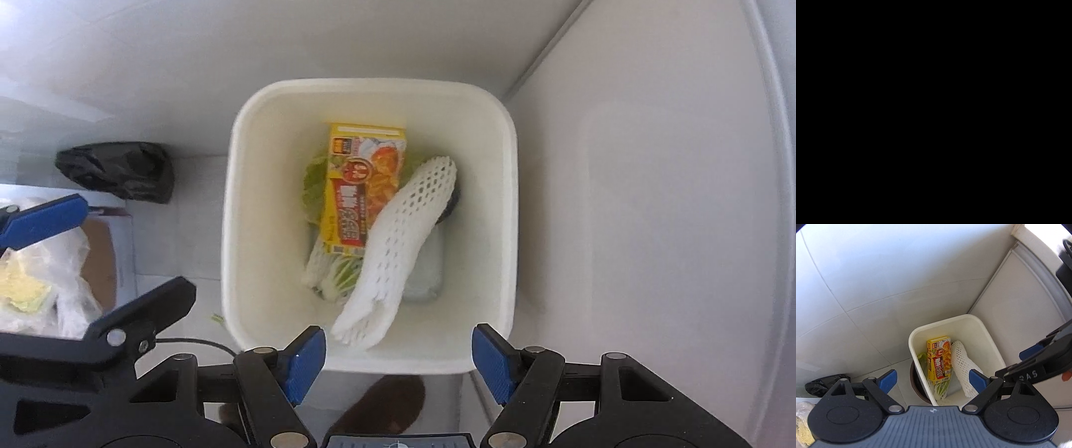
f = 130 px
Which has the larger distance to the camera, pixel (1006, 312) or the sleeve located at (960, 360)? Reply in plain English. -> Measured from the camera, the farther of pixel (1006, 312) and the sleeve located at (960, 360) is the sleeve located at (960, 360).
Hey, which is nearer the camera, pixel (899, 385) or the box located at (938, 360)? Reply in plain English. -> Of pixel (899, 385) and the box located at (938, 360), the lower depth value goes to the box located at (938, 360).
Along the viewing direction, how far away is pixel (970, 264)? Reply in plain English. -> The camera sees pixel (970, 264) at a depth of 193 mm.
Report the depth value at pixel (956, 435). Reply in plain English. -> In this image, the depth of pixel (956, 435) is roughly 42 mm.
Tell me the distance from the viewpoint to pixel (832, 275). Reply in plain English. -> The estimated depth of pixel (832, 275) from the camera is 106 mm.
